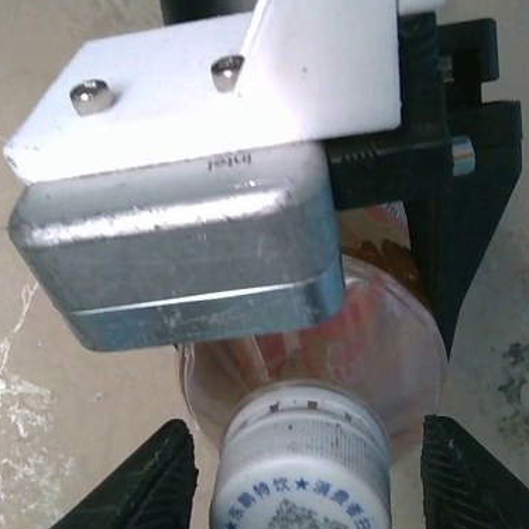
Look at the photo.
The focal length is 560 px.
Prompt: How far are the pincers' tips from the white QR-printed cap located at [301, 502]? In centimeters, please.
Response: ~1.1 cm

